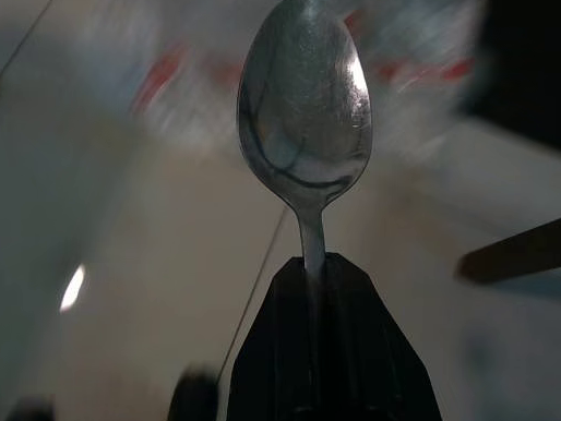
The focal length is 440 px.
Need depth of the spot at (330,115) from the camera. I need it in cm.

12.1 centimetres

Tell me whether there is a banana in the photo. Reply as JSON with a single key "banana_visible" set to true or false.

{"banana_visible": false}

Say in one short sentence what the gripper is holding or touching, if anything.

The gripper is holding a spoon by its handle.

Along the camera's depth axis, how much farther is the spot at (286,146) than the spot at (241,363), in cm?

4.8 centimetres

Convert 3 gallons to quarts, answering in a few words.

12 quarts

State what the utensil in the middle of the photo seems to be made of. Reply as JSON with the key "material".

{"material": "metal"}

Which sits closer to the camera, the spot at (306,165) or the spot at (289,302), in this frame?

The spot at (289,302)

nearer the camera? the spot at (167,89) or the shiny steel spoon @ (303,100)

The shiny steel spoon @ (303,100)

